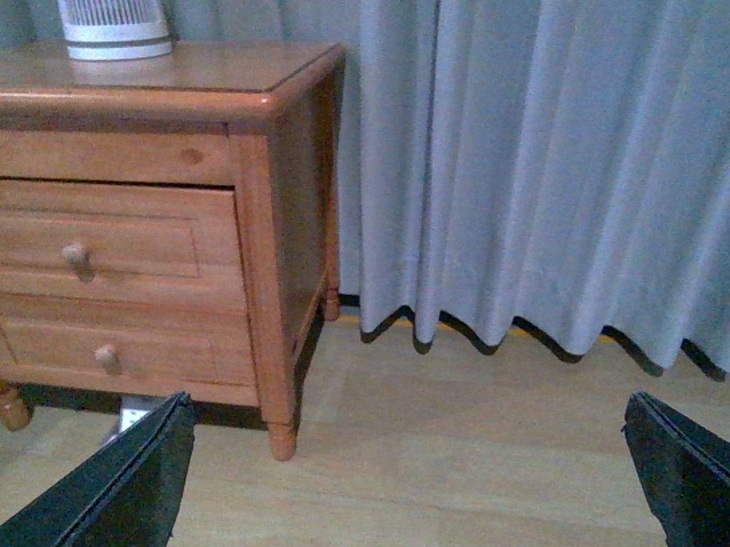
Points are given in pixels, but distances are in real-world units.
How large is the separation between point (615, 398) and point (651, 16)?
1.844ft

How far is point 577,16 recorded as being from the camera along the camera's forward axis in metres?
0.67

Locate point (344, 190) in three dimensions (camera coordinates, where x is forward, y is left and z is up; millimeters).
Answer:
(896, 34, 139)

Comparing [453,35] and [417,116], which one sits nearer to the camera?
[453,35]

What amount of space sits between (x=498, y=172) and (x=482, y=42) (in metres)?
0.18

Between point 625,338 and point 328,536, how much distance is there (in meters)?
0.68

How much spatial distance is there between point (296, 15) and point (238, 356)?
49.3cm

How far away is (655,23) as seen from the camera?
0.65m

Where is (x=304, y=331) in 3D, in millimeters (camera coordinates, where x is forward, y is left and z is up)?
(779, 88, -86)

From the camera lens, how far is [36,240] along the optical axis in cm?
55.0

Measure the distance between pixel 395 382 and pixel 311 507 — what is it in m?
0.28

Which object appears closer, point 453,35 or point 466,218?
point 453,35

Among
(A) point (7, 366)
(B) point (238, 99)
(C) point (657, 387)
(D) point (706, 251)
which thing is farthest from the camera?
(C) point (657, 387)

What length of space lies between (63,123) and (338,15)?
42.5 cm

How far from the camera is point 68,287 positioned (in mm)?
575

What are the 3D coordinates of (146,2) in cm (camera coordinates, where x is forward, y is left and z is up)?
(66.0, 26.9, 33.4)

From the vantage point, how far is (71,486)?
7.2 cm

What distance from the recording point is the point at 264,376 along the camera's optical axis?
1.990ft

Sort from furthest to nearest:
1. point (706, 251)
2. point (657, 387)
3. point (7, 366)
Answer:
1. point (657, 387)
2. point (706, 251)
3. point (7, 366)

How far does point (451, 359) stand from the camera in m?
0.95

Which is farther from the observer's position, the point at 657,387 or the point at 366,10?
the point at 657,387

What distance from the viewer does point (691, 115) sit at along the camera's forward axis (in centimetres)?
71.8

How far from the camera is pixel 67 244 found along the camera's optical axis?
54.8cm
